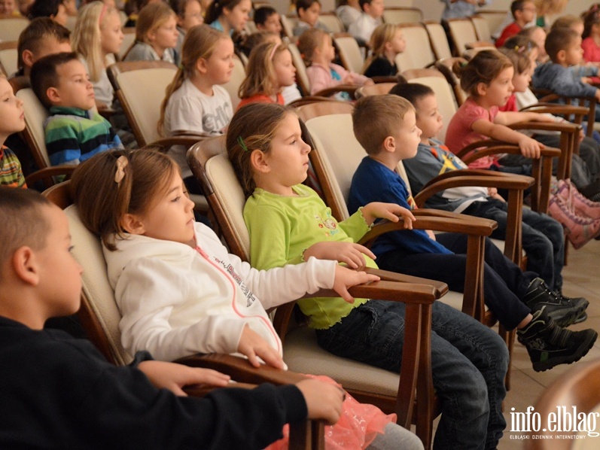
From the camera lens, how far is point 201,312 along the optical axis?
58.6 inches

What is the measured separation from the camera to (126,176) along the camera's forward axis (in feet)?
4.90

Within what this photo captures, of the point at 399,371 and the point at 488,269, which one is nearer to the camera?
the point at 399,371

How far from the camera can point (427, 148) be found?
2.84 metres

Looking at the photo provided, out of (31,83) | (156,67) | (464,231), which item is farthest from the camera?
(156,67)

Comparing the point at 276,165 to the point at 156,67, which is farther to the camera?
the point at 156,67

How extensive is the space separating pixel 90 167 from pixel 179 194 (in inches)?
7.2

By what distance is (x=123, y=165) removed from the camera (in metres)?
1.50

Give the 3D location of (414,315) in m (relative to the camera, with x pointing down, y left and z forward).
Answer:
(0.19, -0.24, 1.60)

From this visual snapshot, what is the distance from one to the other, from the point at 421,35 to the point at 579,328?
3.64 meters

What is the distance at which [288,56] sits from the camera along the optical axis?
362cm

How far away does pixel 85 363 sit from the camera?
1076 mm

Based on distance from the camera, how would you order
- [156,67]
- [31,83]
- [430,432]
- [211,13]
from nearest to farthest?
[430,432] → [31,83] → [156,67] → [211,13]

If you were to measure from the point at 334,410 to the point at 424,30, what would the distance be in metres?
5.35

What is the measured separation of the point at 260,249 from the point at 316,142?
63 centimetres

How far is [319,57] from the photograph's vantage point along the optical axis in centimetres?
477

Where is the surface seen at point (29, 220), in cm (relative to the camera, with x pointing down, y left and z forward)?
(-1, 39, 111)

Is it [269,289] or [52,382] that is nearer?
[52,382]

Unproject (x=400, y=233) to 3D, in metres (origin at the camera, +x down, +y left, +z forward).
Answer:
(0.03, -0.30, 2.26)

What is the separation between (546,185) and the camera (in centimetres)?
308

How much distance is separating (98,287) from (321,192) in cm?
103

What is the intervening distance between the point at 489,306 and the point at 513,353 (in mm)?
581

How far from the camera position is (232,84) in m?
3.89
